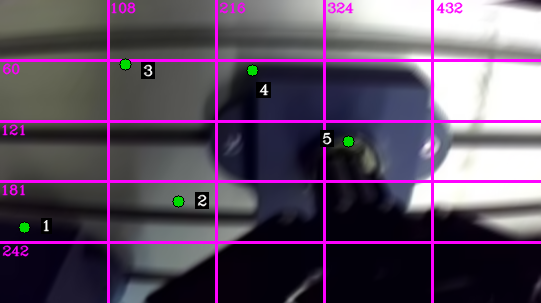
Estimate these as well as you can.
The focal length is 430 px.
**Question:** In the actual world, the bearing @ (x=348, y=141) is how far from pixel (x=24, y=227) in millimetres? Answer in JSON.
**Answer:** {"result_mm": 200}

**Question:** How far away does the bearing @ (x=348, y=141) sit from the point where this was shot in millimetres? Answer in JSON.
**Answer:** {"result_mm": 177}

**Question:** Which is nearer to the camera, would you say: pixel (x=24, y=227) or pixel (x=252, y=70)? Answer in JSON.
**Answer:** {"result": "pixel (x=252, y=70)"}

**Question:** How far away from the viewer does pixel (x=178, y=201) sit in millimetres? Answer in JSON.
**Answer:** {"result_mm": 228}

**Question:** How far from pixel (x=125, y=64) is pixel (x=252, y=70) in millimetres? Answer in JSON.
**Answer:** {"result_mm": 59}

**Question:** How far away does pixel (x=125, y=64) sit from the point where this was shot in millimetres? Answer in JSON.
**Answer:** {"result_mm": 189}

